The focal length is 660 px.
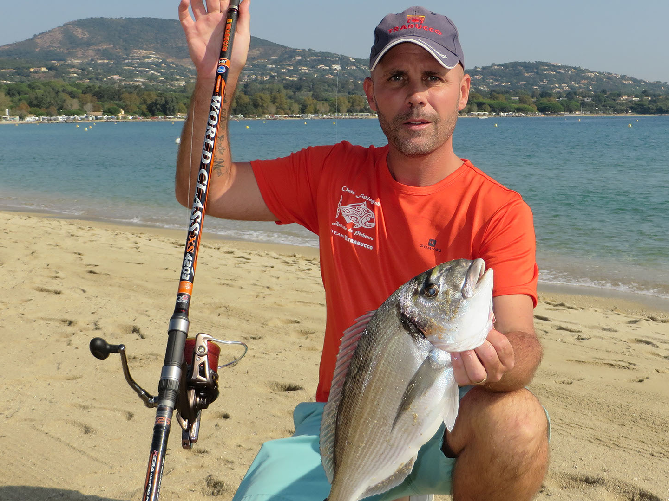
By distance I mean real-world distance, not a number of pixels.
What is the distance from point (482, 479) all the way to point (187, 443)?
110 cm

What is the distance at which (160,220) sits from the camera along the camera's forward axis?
1518cm

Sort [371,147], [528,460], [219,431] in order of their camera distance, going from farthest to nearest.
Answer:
[219,431] > [371,147] > [528,460]

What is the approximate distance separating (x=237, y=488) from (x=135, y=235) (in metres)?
9.22

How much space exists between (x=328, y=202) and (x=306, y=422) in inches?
37.8

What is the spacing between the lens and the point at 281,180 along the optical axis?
3012 mm

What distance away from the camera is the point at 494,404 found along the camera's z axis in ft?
7.26

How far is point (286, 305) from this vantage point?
649cm

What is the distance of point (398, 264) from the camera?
2.65 m

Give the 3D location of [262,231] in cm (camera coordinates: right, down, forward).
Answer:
(-144, -38, 1316)

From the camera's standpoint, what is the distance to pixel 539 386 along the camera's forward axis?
4662mm

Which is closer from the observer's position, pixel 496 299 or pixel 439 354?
pixel 439 354

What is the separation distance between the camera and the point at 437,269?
65.4 inches

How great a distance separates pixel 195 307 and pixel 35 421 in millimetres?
2570

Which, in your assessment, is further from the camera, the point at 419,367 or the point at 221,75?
the point at 221,75

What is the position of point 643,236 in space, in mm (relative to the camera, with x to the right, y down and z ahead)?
(5880, -259, 12455)

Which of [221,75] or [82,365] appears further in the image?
[82,365]

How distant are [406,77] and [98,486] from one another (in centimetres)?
243

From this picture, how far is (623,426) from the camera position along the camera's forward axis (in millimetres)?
4052

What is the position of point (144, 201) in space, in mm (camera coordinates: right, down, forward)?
(-5292, -1360, 18298)

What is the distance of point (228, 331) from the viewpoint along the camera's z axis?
18.4 ft

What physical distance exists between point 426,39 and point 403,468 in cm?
169

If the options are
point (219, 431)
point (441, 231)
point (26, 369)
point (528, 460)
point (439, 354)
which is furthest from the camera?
point (26, 369)
